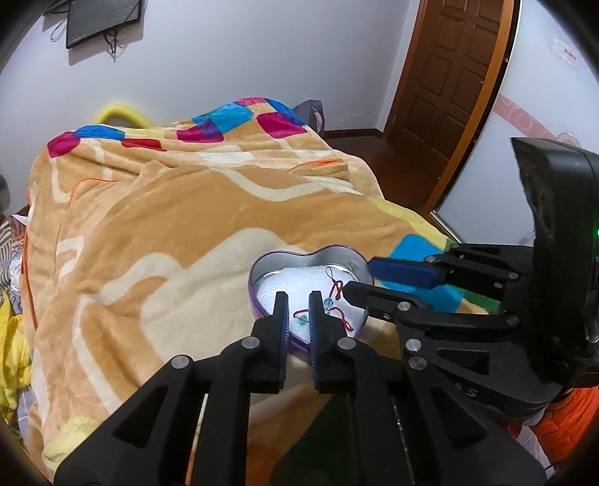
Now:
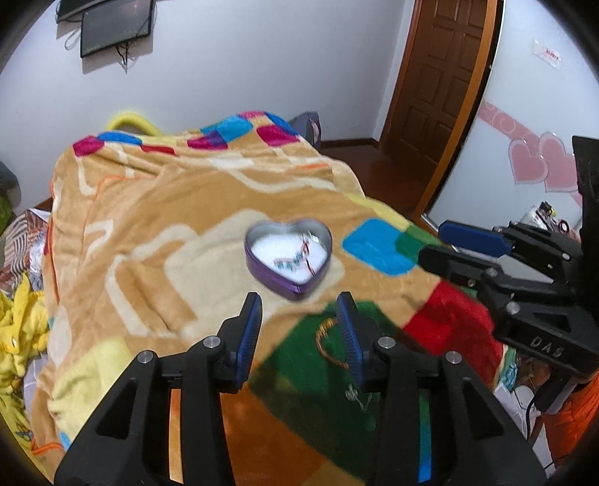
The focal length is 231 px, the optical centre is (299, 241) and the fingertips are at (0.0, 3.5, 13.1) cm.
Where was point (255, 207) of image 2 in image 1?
[260, 224]
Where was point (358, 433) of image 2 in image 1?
out of view
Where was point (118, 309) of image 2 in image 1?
[88, 375]
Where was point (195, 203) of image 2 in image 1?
[178, 220]
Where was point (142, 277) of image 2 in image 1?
[112, 331]
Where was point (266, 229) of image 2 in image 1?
[277, 259]
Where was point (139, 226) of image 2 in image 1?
[107, 253]
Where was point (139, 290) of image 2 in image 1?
[110, 350]
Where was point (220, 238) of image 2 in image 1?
[212, 272]
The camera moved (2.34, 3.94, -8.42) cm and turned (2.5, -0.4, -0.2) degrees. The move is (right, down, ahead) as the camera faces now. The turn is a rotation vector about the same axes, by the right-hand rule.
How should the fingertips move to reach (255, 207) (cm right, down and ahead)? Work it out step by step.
In image 1: (260, 224)
Lens distortion: small
Corrected for the turn = (260, 224) rotated by (-2.5, 0.4, 0.2) degrees = (262, 234)
Disparity in y = 234 - 207 = 27 px
Pixels from centre = 234 - 241 = -7 px
Depth = (focal length · move down - pixels from centre · move ahead) / disparity = (231 · 3.94 - (-7) · (-8.42)) / 27 = (910.14 - 58.94) / 27 = 851.2 / 27 = 31.5 cm
Right of the camera ≈ -6.2 cm
Down from the camera ≈ -4.7 cm
Offset = (right, down, depth) - fingertips = (-6.2, -4.7, 31.5) - (0.0, 3.5, 13.1) = (-6.2, -8.2, 18.4) cm
Would closing now pinch that exact spot? no
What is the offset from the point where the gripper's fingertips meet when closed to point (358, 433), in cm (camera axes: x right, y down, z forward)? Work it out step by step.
In image 1: out of view, so can't triangulate
Depth by eye ≈ 13.5 cm
Right of the camera ≈ 4.8 cm
Down from the camera ≈ 15.7 cm
Offset = (right, down, depth) - fingertips = (4.8, 15.7, 13.5) - (0.0, 3.5, 13.1) = (4.8, 12.2, 0.4) cm
Would closing now pinch that exact spot? no
